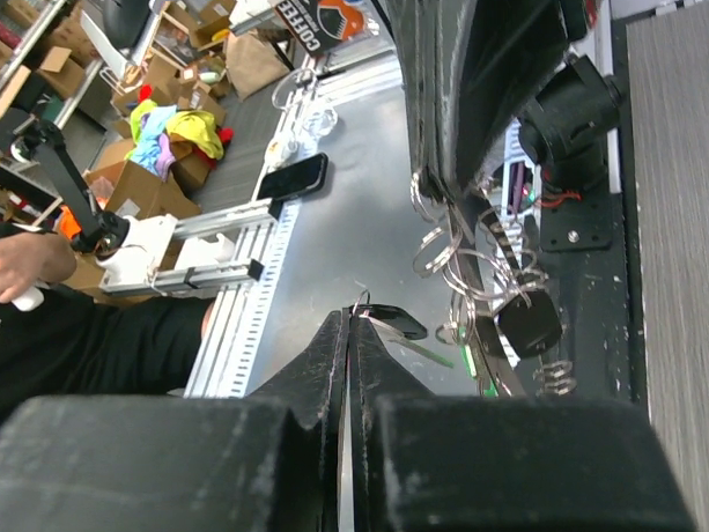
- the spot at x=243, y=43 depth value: 2.639 metres
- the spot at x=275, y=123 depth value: 2.500 metres
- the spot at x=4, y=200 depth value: 3.588 metres
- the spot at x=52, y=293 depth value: 0.894 metres
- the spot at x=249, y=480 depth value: 0.031 metres
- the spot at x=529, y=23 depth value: 0.161 metres
